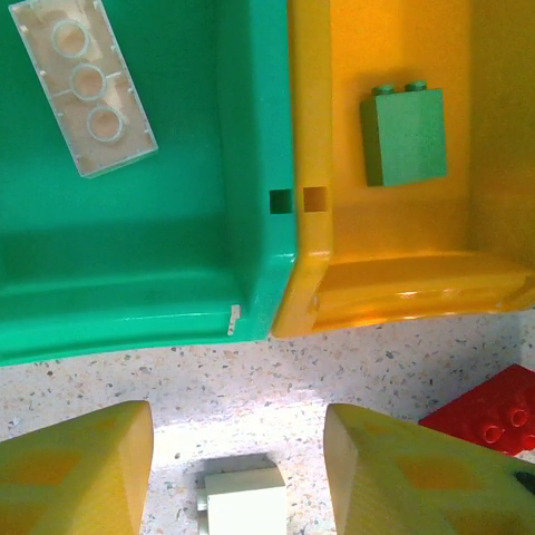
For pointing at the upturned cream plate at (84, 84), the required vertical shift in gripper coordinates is up.
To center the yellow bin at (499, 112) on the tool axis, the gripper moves 11.3 centimetres to the right and 4.8 centimetres up.
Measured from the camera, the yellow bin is 18.7 centimetres away.
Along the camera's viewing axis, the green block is 18.6 centimetres out.
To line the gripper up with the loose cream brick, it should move 0.2 centimetres to the right and 11.8 centimetres down.
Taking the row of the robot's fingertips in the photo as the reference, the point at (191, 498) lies below it.
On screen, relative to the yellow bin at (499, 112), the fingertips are lower.
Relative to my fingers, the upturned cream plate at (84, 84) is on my left.
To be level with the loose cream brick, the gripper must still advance 6.5 centimetres.
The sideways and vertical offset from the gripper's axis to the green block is 7.0 centimetres to the right and 3.9 centimetres up.
